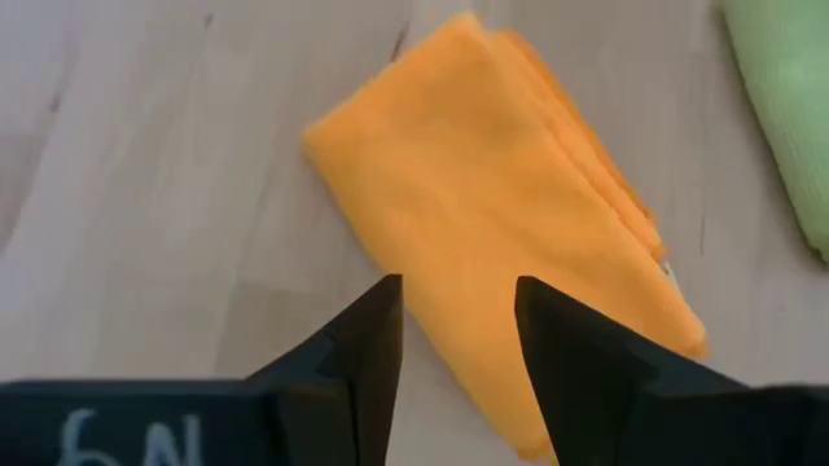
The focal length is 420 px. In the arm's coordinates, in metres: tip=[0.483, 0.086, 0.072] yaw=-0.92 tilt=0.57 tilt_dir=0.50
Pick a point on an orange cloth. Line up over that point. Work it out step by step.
Orange cloth: pixel (485, 194)
Spot straight below the gripper: (427, 311)
Error right in the picture ~ 0.022 m
Error up in the picture ~ 0.045 m
Picture right, in the arm's axes = (cos(yaw), sin(yaw)) = (cos(-0.92), sin(-0.92)) = (0.606, -0.796)
Picture up, in the arm's axes = (-sin(yaw), cos(yaw)) = (0.796, 0.606)
Move = error right * picture right + error up * picture up = 0.022 * (0.606, -0.796) + 0.045 * (0.796, 0.606) = (0.049, 0.010) m
Target = tip + move = (0.483, 0.086) + (0.049, 0.010) = (0.532, 0.096) m
Distance to move = sqrt(0.049**2 + 0.010**2) = 0.050 m
Lined up already (within 0.02 m)? 0.050 >= 0.02, so no
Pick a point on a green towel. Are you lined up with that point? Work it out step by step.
Green towel: pixel (779, 27)
Spot straight below the gripper: (427, 311)
Error right in the picture ~ 0.176 m
Error up in the picture ~ 0.140 m
Picture right, in the arm's axes = (cos(yaw), sin(yaw)) = (cos(-0.92), sin(-0.92)) = (0.606, -0.796)
Picture up, in the arm's axes = (-sin(yaw), cos(yaw)) = (0.796, 0.606)
Move = error right * picture right + error up * picture up = 0.176 * (0.606, -0.796) + 0.140 * (0.796, 0.606) = (0.218, -0.055) m
Target = tip + move = (0.483, 0.086) + (0.218, -0.055) = (0.701, 0.031) m
Distance to move = sqrt(0.218**2 + (-0.055)**2) = 0.225 m
Lined up (within 0.02 m)? 0.225 >= 0.02, so no
